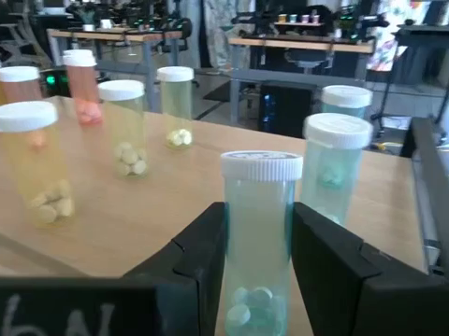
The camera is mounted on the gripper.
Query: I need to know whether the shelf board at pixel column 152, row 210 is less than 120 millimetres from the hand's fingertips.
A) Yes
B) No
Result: A)
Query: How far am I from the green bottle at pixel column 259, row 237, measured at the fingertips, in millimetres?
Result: 13 millimetres
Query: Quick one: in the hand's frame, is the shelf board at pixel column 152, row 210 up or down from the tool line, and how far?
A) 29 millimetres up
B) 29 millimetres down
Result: B)
